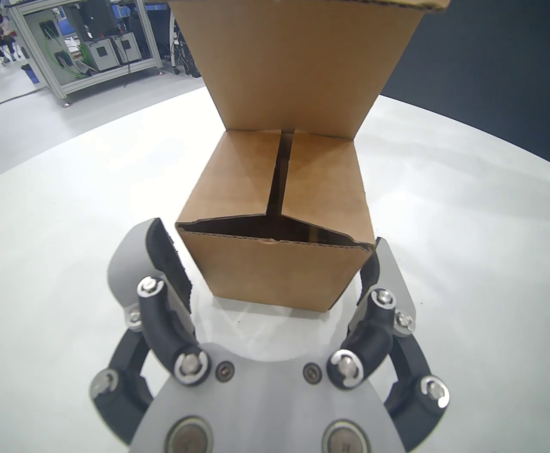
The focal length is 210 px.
[request] distance camera pixel x=437, y=300
A rough figure will do.
[reply] The depth is 14 cm.
[request] what's the real distance pixel x=80, y=269 to pixel x=222, y=155
A rough figure will do.
[reply] 16 cm or so.
[request] From this vantage point, how far off is pixel x=222, y=155? A rough figure will do.
[reply] It's roughly 11 cm from the lens.
[request] Would pixel x=398, y=236 be more than 40 cm from the camera in this shot?
[reply] no
[request] How far does pixel x=194, y=314 lie from the point of view of this shot? A rough figure will do.
[reply] Pixel x=194, y=314 sits about 14 cm away.
